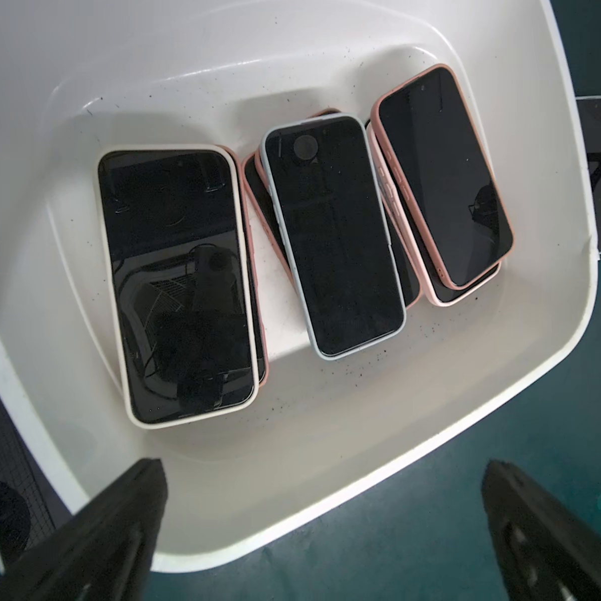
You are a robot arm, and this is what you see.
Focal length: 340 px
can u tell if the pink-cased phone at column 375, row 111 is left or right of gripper right
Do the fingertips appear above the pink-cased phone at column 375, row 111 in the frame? no
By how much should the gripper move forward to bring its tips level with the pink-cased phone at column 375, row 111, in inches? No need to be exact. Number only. 8
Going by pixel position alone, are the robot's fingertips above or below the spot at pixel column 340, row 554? above
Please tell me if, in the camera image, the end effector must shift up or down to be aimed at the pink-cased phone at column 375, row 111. up
